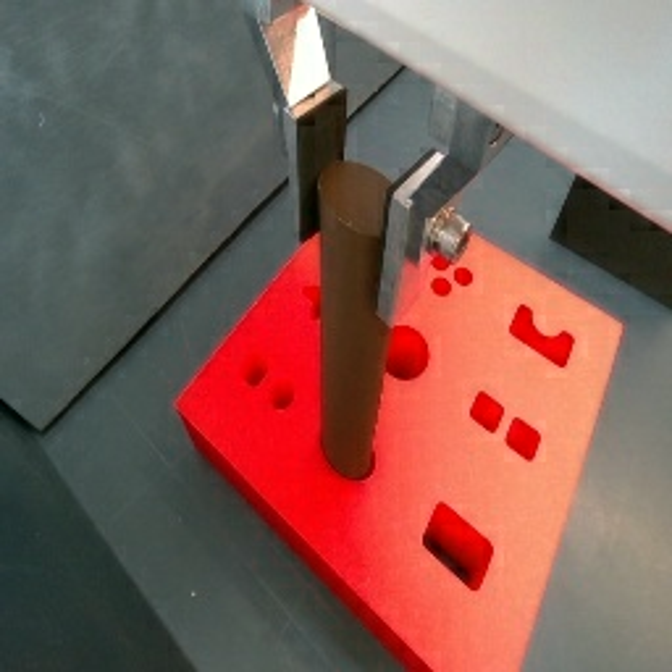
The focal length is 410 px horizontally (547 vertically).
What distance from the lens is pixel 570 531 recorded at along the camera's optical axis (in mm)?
281

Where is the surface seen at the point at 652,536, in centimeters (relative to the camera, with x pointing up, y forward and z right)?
(-10.2, 27.8, 22.1)

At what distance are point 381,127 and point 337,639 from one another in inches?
16.25

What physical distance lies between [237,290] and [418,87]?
1.080 feet

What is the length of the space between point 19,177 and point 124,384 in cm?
13.8

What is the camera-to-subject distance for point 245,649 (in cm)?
25.1

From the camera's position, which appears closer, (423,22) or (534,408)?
(423,22)

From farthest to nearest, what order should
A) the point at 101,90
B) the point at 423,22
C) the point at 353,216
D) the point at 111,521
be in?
the point at 101,90 → the point at 111,521 → the point at 353,216 → the point at 423,22

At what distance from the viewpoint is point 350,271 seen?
142 mm

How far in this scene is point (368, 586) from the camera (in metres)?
0.22

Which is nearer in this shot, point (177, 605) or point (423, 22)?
point (423, 22)

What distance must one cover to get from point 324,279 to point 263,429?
0.13m

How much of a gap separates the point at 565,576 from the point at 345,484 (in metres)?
0.16

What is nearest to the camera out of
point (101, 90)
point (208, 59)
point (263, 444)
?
point (263, 444)

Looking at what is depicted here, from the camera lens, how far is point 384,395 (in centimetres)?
27.3

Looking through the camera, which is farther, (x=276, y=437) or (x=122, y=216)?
(x=122, y=216)

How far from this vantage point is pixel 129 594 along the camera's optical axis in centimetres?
25.6

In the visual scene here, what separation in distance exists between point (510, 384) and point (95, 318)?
0.32 metres

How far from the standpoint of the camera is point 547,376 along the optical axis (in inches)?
10.92

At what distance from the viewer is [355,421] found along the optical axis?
0.21m

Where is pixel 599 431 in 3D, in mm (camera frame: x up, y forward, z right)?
(-54, 314, 209)

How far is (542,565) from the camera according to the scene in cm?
22.4

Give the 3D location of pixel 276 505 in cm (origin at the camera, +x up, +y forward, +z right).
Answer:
(-7.4, 24.2, -3.0)
